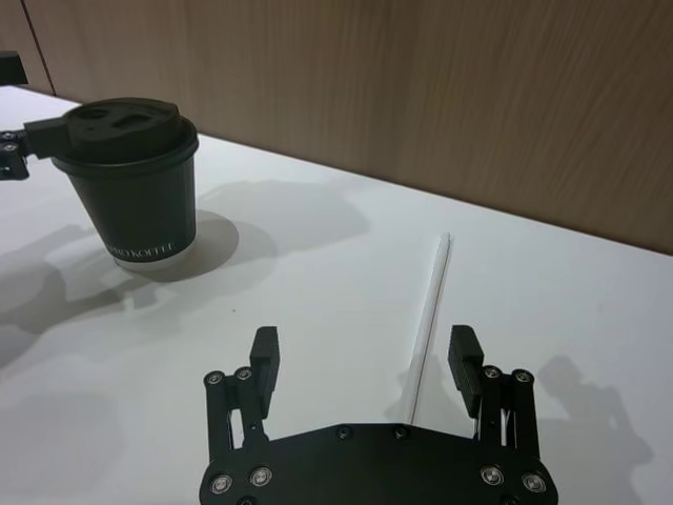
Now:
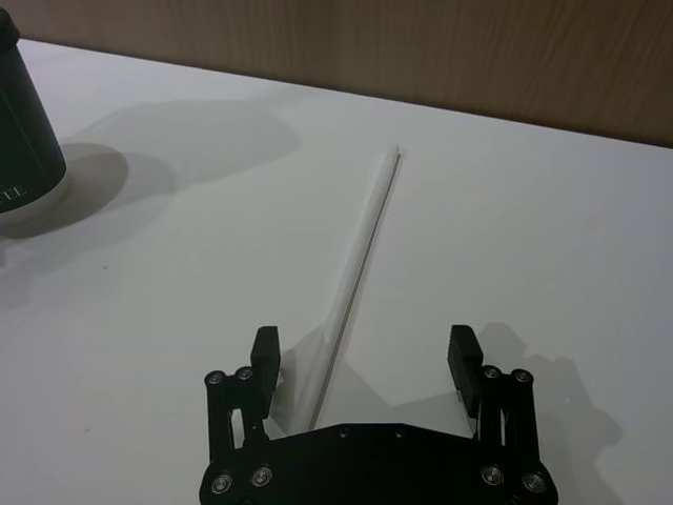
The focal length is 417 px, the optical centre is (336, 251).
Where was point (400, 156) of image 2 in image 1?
[450, 241]
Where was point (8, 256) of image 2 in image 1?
[157, 295]
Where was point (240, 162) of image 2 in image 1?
[325, 236]
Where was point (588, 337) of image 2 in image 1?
[605, 391]
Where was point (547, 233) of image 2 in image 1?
[568, 311]
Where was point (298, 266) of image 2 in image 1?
[383, 322]
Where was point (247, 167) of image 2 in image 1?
[332, 241]
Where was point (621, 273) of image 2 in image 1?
[627, 346]
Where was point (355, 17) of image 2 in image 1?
[418, 133]
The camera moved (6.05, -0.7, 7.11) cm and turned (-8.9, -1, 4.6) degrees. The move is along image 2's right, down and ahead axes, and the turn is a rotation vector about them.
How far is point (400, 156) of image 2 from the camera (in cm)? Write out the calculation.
Same point in image 1: (450, 241)
Lens distortion: small
With the camera's turn undone = (450, 241) rotated by (8.9, 1, -4.6) degrees = (456, 166)
Parallax in x = 456 - 400 = 56 px
Pixels from centre = 456 - 336 = 120 px
Depth = (focal length * move right - pixels from centre * move ahead) / parallax = (417 * 6.05 - 120 * 7.11) / 56 = (2522.85 - 853.2) / 56 = 1669.65 / 56 = 29.8 cm
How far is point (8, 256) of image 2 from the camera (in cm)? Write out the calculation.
Same point in image 1: (157, 295)
Lens distortion: small
With the camera's turn undone = (157, 295) rotated by (8.9, 1, -4.6) degrees = (168, 244)
Parallax in x = 168 - 8 = 160 px
Pixels from centre = 168 - 336 = -168 px
Depth = (focal length * move right - pixels from centre * move ahead) / parallax = (417 * 6.05 - (-168) * 7.11) / 160 = (2522.85 - (-1194.48)) / 160 = 3717.33 / 160 = 23.2 cm
